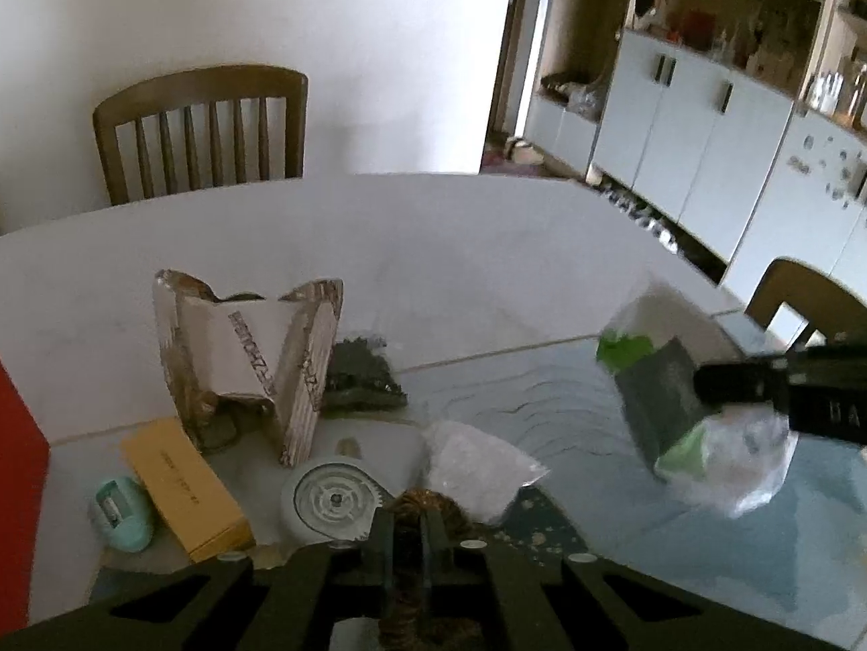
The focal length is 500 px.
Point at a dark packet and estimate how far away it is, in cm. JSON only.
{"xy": [361, 376], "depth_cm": 26.7}
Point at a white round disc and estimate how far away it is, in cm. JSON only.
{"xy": [330, 500], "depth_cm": 21.9}
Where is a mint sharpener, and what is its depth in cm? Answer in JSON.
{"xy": [119, 513], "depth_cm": 19.3}
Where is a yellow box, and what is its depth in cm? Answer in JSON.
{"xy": [183, 483], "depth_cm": 19.6}
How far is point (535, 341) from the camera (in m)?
0.332
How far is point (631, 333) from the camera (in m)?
0.220
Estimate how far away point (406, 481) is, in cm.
24.7
